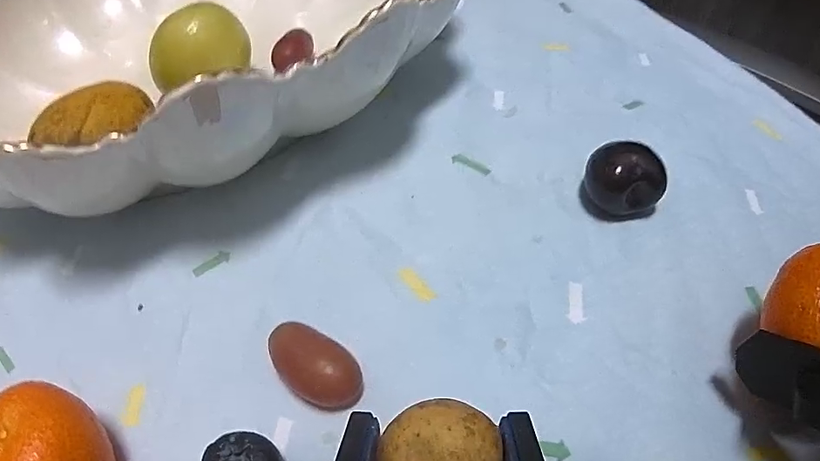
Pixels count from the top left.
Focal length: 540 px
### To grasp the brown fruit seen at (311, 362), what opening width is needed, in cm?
1.7 cm.

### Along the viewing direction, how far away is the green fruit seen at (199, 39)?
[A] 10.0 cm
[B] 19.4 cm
B

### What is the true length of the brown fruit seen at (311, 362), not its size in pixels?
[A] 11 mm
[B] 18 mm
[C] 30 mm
C

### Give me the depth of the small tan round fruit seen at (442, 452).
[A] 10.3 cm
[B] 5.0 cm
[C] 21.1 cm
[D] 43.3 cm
A

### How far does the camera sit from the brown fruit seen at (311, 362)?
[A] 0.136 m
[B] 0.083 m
A

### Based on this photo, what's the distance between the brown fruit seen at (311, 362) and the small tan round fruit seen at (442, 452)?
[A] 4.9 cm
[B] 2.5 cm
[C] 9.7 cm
A

